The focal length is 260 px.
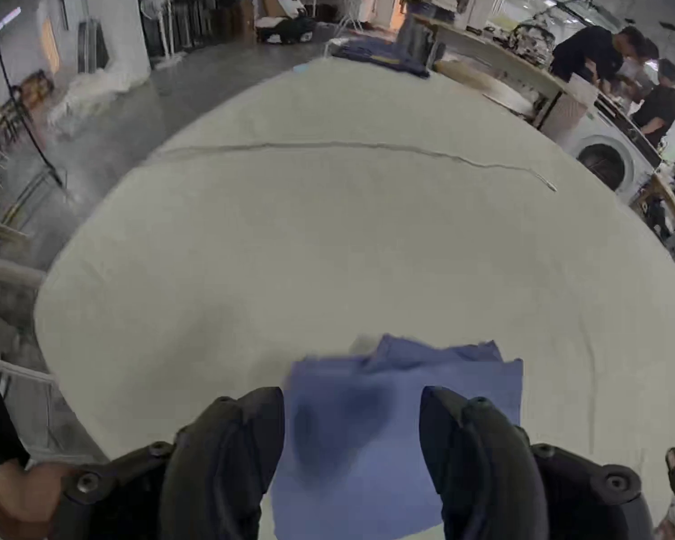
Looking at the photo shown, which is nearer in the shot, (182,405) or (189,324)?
(182,405)

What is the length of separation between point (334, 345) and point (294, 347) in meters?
0.04

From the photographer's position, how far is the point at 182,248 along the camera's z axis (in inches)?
9.65

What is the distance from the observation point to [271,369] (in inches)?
7.91

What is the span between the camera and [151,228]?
0.25 m

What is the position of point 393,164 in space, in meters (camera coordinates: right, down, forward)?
(0.082, -0.155, 0.350)

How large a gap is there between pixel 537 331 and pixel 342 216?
290mm

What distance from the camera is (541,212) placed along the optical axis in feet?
1.20

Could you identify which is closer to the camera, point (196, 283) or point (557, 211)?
point (196, 283)

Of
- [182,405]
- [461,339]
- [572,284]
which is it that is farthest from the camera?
[572,284]

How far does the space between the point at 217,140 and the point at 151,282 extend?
24.1cm

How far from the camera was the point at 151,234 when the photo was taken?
24.8cm

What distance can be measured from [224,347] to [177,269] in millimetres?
99

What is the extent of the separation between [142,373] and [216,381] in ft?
0.25

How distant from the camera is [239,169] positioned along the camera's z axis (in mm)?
309

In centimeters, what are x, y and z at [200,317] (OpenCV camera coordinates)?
(-12.7, 4.3, 21.3)

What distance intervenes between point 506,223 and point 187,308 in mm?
431

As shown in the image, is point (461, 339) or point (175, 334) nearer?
point (175, 334)

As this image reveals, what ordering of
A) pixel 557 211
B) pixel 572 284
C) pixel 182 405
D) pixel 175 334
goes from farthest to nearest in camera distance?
pixel 557 211
pixel 572 284
pixel 175 334
pixel 182 405

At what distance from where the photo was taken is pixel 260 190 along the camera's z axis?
295 mm

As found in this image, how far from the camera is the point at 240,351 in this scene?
0.20 metres

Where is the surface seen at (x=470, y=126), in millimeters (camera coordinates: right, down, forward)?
(296, -327, 470)

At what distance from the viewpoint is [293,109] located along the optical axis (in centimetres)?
39.6
